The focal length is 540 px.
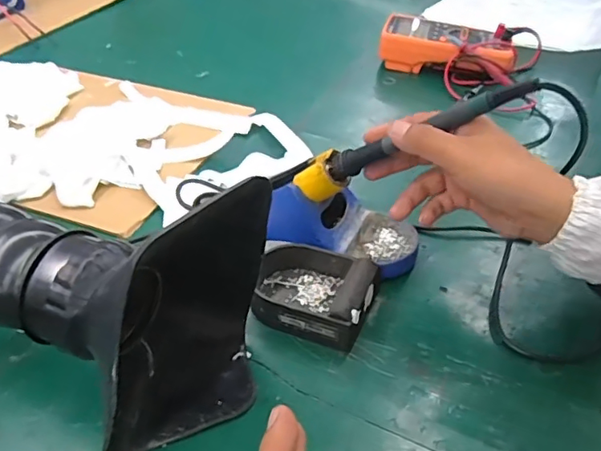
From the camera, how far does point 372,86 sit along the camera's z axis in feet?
2.532

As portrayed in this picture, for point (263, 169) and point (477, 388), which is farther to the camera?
point (263, 169)

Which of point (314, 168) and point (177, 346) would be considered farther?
point (314, 168)

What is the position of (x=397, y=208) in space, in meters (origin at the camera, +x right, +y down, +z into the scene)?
(0.077, -0.013, 0.423)

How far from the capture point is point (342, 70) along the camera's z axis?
2.658 feet

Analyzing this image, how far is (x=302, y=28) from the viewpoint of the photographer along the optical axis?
36.58 inches

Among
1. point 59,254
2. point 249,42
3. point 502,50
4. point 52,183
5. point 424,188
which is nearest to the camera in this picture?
point 59,254

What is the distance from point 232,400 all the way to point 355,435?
90 mm

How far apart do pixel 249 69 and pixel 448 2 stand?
14.67 inches

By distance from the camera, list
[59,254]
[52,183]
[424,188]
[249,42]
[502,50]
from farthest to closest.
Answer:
1. [249,42]
2. [502,50]
3. [52,183]
4. [424,188]
5. [59,254]

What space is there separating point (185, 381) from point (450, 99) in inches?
20.75

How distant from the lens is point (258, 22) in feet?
3.118

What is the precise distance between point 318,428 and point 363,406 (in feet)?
0.117

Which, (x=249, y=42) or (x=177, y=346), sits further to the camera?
(x=249, y=42)

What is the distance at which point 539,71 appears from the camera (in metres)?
0.784

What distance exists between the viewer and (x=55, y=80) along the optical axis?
728 mm

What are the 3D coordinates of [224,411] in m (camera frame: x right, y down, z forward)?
(-0.053, 0.131, 0.369)

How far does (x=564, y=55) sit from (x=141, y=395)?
29.54 inches

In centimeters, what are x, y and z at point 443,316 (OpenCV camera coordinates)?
(11.8, 7.6, 43.4)

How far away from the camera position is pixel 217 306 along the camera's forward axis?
393 mm

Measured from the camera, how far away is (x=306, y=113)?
0.710m

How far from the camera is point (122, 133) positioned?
2.050 feet

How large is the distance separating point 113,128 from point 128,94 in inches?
4.45
